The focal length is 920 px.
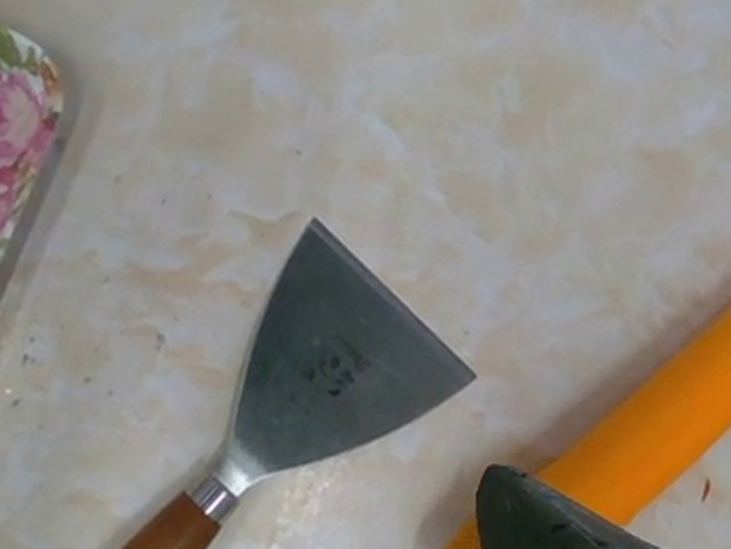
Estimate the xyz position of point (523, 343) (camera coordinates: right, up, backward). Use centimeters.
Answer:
(6.2, -2.9, -38.1)

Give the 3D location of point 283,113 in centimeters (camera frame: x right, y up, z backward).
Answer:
(-3.3, 6.2, -36.4)

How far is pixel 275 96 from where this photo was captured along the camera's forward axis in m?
0.36

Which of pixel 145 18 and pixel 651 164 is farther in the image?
pixel 651 164

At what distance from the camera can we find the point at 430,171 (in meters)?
0.38

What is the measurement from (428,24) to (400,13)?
12 mm

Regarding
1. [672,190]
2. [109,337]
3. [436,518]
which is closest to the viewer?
[109,337]

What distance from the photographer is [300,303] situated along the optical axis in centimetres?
36.2

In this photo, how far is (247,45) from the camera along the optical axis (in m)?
0.36

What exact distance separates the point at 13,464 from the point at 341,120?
185 millimetres

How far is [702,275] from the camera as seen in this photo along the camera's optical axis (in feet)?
1.30

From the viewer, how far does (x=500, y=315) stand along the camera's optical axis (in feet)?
1.24

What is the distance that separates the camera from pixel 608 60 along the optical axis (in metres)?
0.39

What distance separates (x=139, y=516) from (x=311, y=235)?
129 millimetres

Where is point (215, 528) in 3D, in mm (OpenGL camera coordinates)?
(-57, -96, -337)

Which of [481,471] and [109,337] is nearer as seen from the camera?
[109,337]

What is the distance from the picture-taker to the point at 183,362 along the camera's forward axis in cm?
35.2

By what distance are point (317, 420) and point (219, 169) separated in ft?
0.34

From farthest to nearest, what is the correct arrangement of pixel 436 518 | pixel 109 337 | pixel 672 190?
1. pixel 672 190
2. pixel 436 518
3. pixel 109 337

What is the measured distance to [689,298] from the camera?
39.6cm

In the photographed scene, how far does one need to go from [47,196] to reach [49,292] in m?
0.04

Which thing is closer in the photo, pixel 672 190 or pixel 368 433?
pixel 368 433

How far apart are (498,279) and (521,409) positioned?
5.3 centimetres
